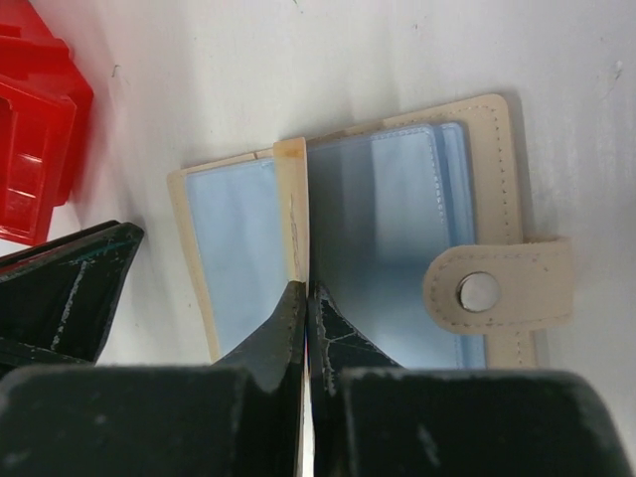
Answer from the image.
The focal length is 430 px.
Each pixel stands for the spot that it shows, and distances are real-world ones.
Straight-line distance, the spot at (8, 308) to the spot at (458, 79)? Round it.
The straight-line distance between the spot at (8, 308) and the spot at (458, 79) is 21 cm.

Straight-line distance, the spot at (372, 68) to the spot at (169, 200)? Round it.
The straight-line distance between the spot at (372, 68) and the spot at (169, 200) is 13 cm.

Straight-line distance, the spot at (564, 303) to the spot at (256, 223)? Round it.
The straight-line distance between the spot at (564, 303) and the spot at (256, 223) is 12 cm.

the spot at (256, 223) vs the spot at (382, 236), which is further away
Of the spot at (256, 223) and the spot at (382, 236), the camera is farther from the spot at (256, 223).

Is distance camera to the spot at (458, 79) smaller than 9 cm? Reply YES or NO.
NO.

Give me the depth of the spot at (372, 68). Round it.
In camera coordinates, the spot at (372, 68) has a depth of 14 cm.

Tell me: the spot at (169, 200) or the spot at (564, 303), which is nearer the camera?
Comparing how far the spot at (169, 200) and the spot at (564, 303) are from the camera, the nearer is the spot at (564, 303).

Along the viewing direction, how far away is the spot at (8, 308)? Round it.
The camera sees the spot at (8, 308) at a depth of 19 cm.

